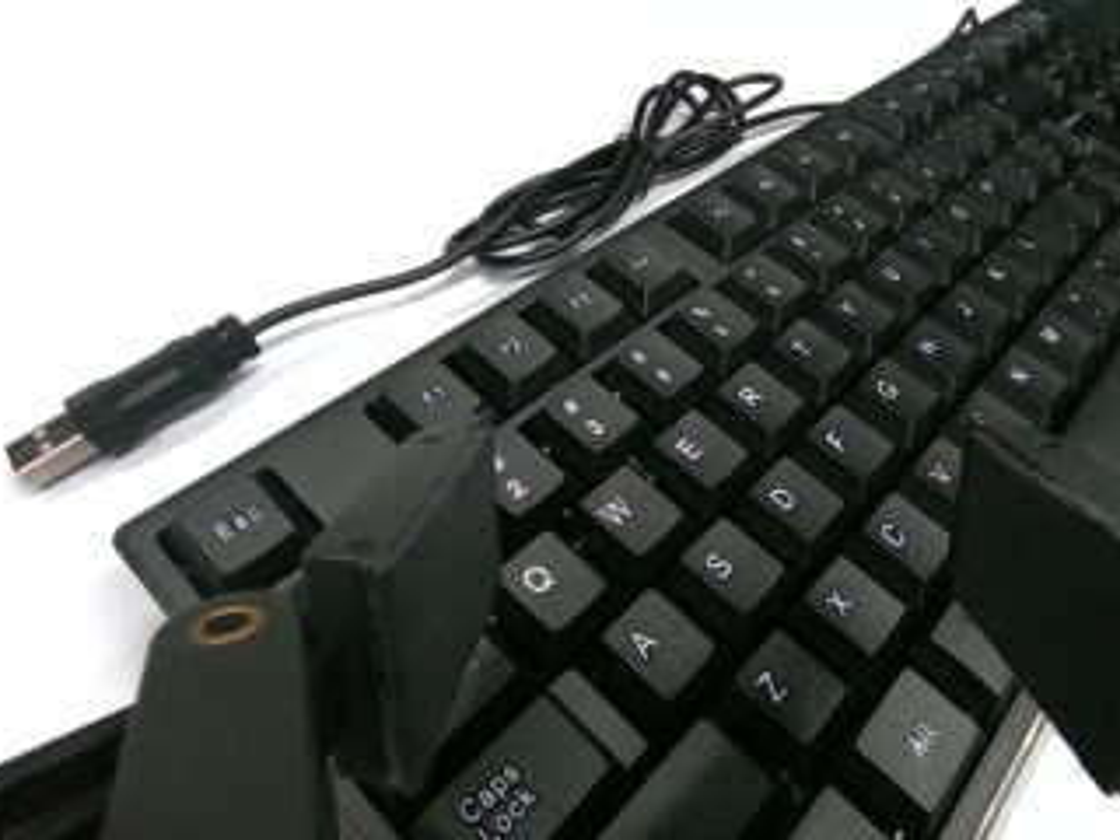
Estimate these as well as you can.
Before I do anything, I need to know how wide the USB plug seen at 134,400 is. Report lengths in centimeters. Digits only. 1.3
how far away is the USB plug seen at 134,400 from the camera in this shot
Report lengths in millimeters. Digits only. 143
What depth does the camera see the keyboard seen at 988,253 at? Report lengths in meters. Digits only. 0.195
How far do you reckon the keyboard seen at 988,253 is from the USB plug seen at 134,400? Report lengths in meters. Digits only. 0.195
